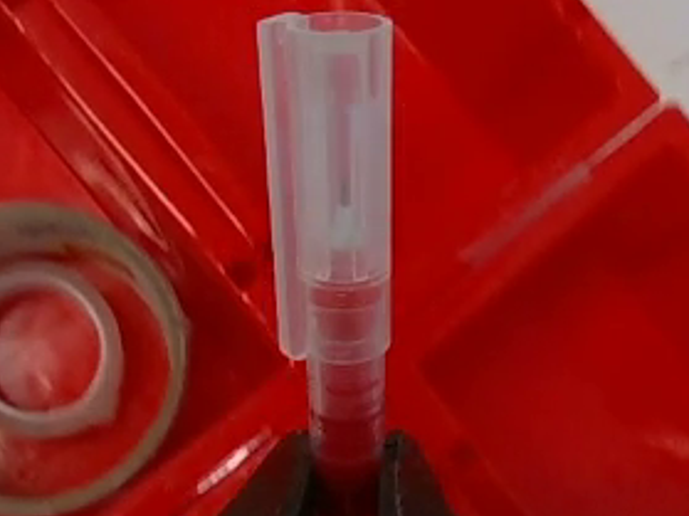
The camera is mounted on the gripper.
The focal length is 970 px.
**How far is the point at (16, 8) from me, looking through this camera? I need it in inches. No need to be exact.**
10

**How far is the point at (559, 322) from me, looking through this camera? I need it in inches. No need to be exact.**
13

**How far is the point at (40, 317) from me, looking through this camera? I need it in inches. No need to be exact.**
12

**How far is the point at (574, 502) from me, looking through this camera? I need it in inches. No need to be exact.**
13

